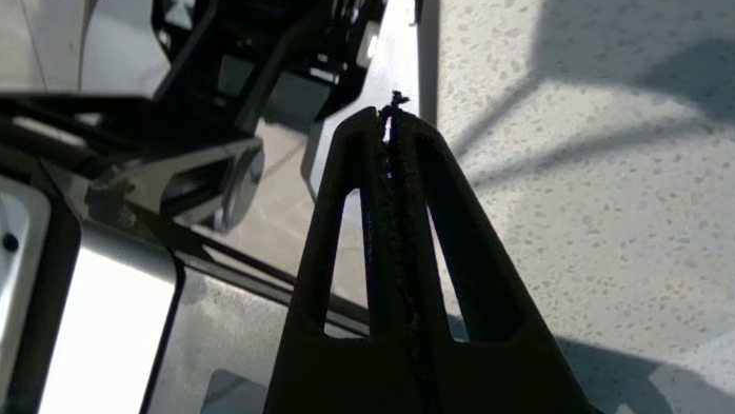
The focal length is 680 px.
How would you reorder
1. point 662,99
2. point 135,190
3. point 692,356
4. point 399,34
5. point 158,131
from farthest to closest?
point 399,34, point 158,131, point 135,190, point 692,356, point 662,99

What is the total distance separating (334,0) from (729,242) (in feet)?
2.523

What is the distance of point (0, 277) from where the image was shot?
33.1 cm

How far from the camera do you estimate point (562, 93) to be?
0.867 feet

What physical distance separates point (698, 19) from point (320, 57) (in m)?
0.904

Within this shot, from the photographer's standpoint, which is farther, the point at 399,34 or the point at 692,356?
the point at 399,34

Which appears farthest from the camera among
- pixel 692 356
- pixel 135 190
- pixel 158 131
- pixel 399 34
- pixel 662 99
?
pixel 399 34

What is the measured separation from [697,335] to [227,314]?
210 millimetres

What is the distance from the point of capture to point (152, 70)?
1013 millimetres

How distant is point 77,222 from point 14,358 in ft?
0.290

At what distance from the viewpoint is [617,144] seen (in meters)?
0.271

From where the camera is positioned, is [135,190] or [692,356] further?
[135,190]

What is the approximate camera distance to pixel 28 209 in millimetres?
327

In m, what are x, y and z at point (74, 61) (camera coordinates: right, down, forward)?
(-0.602, -0.297, 1.340)

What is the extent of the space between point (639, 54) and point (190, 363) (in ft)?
0.784

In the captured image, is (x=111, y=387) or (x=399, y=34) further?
(x=399, y=34)

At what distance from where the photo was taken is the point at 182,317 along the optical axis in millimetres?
324

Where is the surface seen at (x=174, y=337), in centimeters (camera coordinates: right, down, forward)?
(-9.3, 6.2, 32.7)

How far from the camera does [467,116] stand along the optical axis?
0.912 ft

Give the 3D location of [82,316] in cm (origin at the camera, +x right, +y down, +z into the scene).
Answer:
(-13.8, 5.3, 32.4)

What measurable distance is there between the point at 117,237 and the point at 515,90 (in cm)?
19.6

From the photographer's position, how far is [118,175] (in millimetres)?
450

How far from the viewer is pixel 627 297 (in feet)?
1.012
